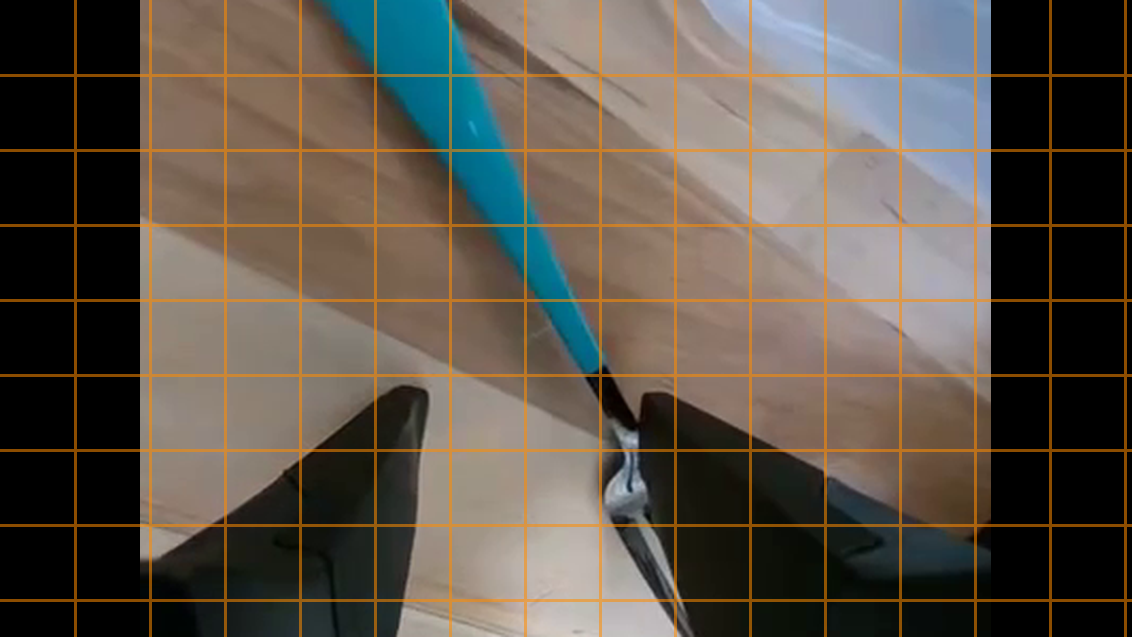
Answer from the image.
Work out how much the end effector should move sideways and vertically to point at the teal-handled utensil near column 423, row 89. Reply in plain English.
The sideways and vertical offset from the gripper's axis to the teal-handled utensil near column 423, row 89 is 0.017 m to the left and 0.050 m up.
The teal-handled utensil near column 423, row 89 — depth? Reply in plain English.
The teal-handled utensil near column 423, row 89 has a depth from the camera of 0.083 m.
